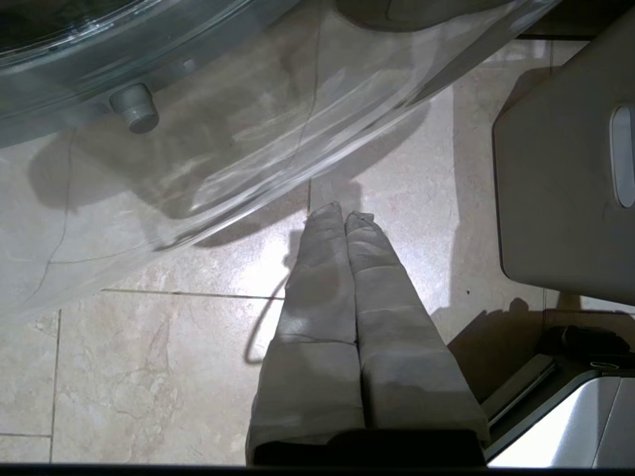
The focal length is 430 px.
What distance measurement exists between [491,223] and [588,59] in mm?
267

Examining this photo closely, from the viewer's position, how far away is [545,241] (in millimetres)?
484

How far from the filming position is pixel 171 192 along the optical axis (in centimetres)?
60.1

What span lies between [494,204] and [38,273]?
649 millimetres

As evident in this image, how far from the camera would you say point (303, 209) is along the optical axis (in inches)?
24.00

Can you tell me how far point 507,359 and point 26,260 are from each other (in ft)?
2.261

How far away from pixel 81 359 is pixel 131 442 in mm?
135

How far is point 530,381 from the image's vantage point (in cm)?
54.3

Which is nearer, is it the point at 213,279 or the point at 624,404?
the point at 624,404

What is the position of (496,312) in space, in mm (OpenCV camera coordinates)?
(250, 104, 610)

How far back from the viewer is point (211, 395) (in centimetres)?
59.2

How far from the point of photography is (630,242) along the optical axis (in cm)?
35.0

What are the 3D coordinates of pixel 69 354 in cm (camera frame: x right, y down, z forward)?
(-34.8, 16.4, 58.8)

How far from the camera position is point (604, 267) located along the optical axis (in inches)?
15.17

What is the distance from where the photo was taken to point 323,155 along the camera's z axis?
609 mm

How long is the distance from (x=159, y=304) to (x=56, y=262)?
157mm

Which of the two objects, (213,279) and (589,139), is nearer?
(589,139)

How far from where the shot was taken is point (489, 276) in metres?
0.612

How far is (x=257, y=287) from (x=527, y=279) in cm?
35.2

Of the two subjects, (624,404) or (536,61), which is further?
(536,61)

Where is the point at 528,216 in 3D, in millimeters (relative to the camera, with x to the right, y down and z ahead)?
(250, -26, 518)
